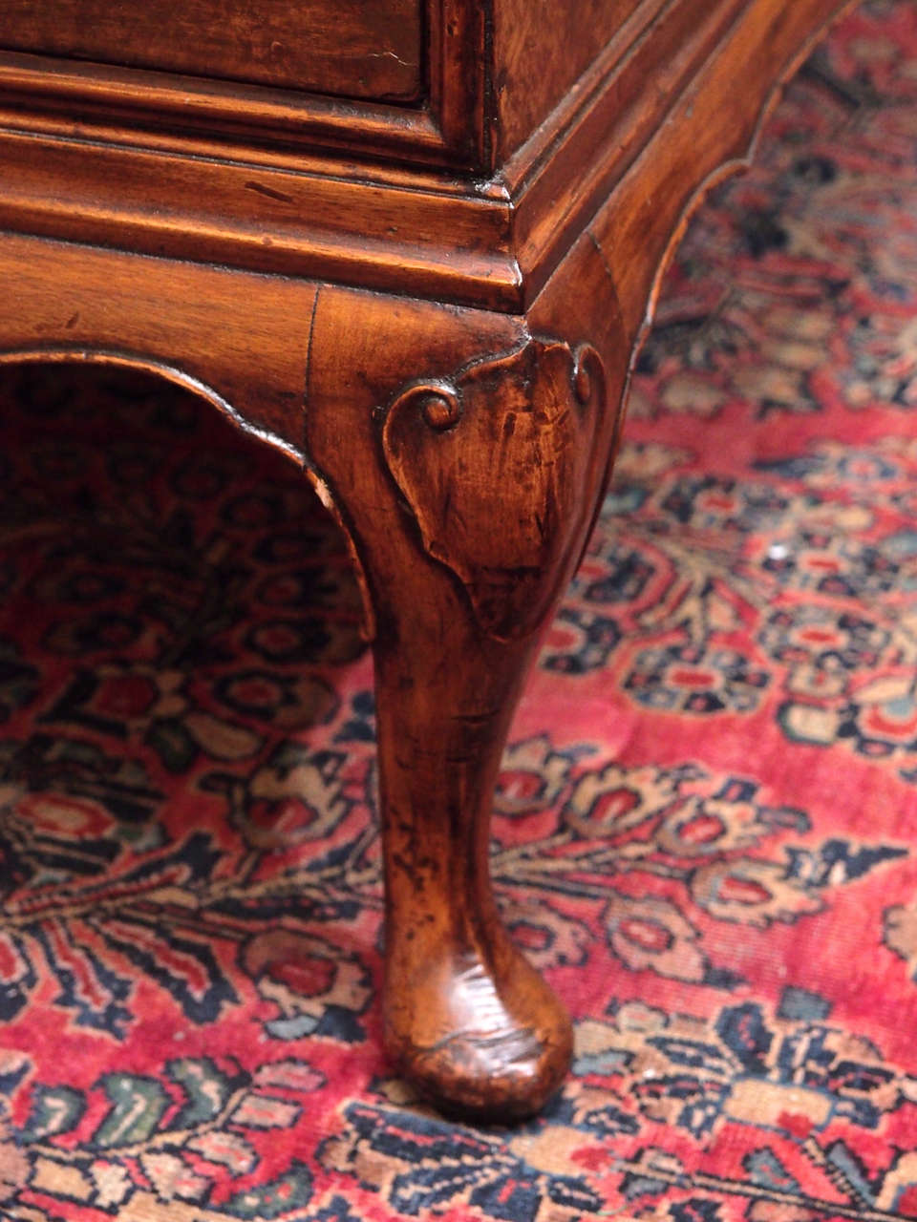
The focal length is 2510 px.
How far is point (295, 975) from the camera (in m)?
1.126
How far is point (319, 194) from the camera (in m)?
0.868
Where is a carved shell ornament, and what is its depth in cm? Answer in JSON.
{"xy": [502, 474], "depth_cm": 88.6}
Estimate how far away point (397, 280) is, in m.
0.875
